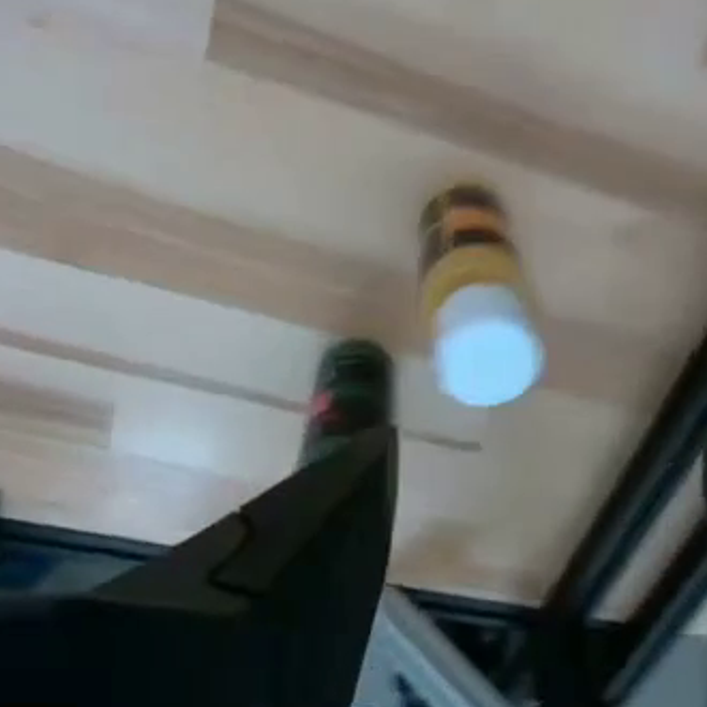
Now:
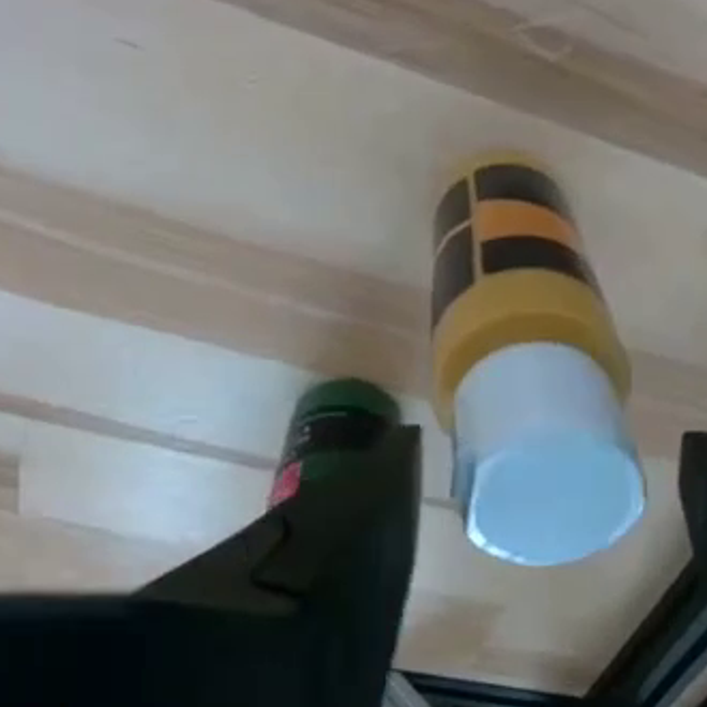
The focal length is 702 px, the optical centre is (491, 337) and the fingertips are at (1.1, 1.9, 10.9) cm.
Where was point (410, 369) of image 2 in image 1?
[402, 330]
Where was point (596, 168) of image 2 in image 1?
[529, 189]
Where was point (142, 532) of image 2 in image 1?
[203, 465]
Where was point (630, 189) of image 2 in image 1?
[553, 202]
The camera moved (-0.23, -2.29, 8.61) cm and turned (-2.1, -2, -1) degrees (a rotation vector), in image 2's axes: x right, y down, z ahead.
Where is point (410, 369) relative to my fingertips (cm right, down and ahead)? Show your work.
Same point in image 1: (402, 330)
Lens distortion: small
Without the rotation = (402, 330) rotated by (2.1, 2, 1) degrees = (427, 303)
Parallax in y = 303 - 369 = -66 px
Pixels from centre = 303 - 337 = -34 px
Depth = (focal length * move down - pixels from centre * move ahead) / parallax = (702 * (-2.29) - (-34) * 8.61) / (-66) = (-1607.58 - (-292.74)) / (-66) = -1314.84 / (-66) = 19.9 cm
Right of the camera = (x - centre x) * depth / focal length = (410 - 491) * 19.9 / 702 = -2.3 cm
Down from the camera = (y - centre y) * depth / focal length = (369 - 337) * 19.9 / 702 = 0.9 cm
From the fingertips = (right, down, depth) - fingertips = (-2.3, 0.9, 19.9) - (1.1, 1.9, 10.9) = (-3.4, -1.0, 9.0) cm
Is that point where the fingertips would close? no
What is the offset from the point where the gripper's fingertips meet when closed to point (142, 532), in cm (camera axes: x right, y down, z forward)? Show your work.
Same point in image 1: (203, 465)
Lens distortion: small
Without the rotation = (203, 465) rotated by (2.1, 2, 1) degrees = (231, 432)
Parallax in y = 432 - 532 = -100 px
Pixels from centre = 432 - 337 = 95 px
Depth = (focal length * move down - pixels from centre * move ahead) / parallax = (702 * (-2.29) - 95 * 8.61) / (-100) = (-1607.58 - 817.95) / (-100) = -2425.53 / (-100) = 24.3 cm
Right of the camera = (x - centre x) * depth / focal length = (142 - 491) * 24.3 / 702 = -12.1 cm
Down from the camera = (y - centre y) * depth / focal length = (532 - 337) * 24.3 / 702 = 6.8 cm
From the fingertips = (right, down, depth) - fingertips = (-12.1, 6.8, 24.3) - (1.1, 1.9, 10.9) = (-13.2, 4.9, 13.4) cm
Is that point where the fingertips would close? no
